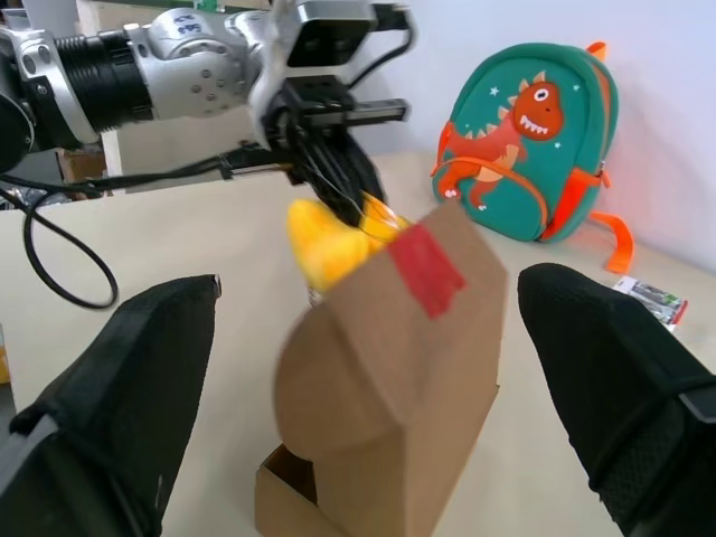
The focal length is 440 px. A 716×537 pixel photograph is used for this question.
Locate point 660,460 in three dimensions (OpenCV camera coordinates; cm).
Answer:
(4.3, 2.7, 6.1)

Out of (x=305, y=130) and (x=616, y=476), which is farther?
(x=305, y=130)

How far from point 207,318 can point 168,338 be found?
2.5 centimetres

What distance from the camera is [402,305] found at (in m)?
0.142

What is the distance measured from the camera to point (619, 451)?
0.067 metres

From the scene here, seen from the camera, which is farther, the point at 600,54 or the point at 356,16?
the point at 600,54

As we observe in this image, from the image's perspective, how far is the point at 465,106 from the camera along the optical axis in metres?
0.733

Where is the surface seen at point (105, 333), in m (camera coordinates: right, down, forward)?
(-0.039, 0.010, 0.068)

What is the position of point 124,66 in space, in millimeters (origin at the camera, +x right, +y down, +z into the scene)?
(-139, -122, 266)

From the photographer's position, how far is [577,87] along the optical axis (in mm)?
624

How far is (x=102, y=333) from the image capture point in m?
0.069

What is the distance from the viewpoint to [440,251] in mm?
170

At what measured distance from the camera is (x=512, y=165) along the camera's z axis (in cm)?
68.8

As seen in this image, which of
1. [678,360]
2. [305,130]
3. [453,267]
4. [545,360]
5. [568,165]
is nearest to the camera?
[678,360]

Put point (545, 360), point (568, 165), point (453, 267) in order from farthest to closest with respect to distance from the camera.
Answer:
point (568, 165)
point (453, 267)
point (545, 360)

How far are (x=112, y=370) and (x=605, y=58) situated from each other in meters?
0.857

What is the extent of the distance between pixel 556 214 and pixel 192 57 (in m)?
0.563

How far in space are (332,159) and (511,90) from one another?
548mm

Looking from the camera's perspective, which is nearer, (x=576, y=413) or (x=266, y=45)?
(x=576, y=413)

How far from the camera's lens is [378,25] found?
24.2cm

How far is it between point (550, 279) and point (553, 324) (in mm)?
10

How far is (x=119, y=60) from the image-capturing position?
0.265 metres

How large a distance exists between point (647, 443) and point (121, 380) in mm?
75
